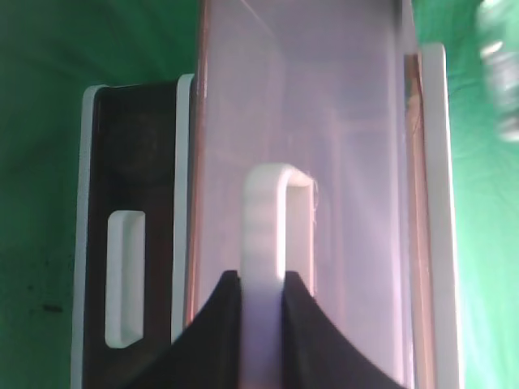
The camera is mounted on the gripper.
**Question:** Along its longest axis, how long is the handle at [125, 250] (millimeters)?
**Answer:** 98

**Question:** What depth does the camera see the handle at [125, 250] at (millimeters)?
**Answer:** 299

